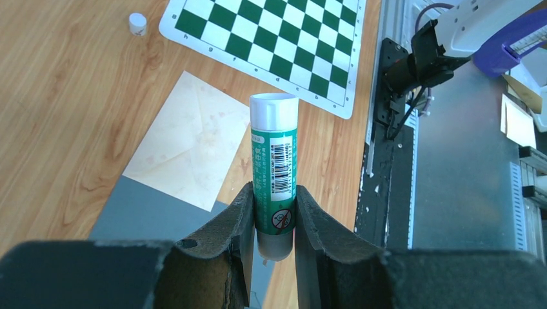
<question>Are the gripper fingertips closer than 5 cm to the white cap seen at 274,244? (Y/N)</question>
<answer>Y</answer>
<question>Give the straight-line distance between the glue stick seen at 274,106 and the tool tip. (in cm) Just the number.</question>
<answer>5.8</answer>
